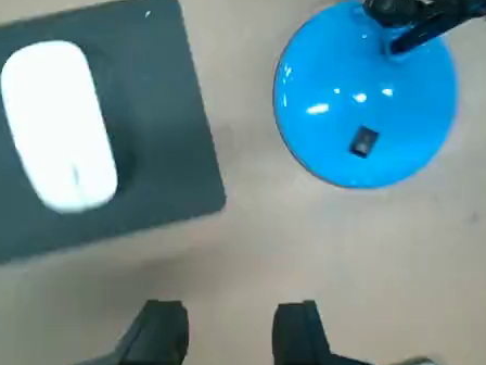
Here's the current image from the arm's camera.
[request] What does the white mouse near [48, 86] measure lengthwise (cm)? Tell me briefly.
[reply] Tip to tip, the white mouse near [48, 86] measures about 11 cm.
[request] Set the gripper width for the white mouse near [48, 86]: how wide is it (cm)? Tell me briefly.
[reply] The physical width of the white mouse near [48, 86] comes out to 6 cm.
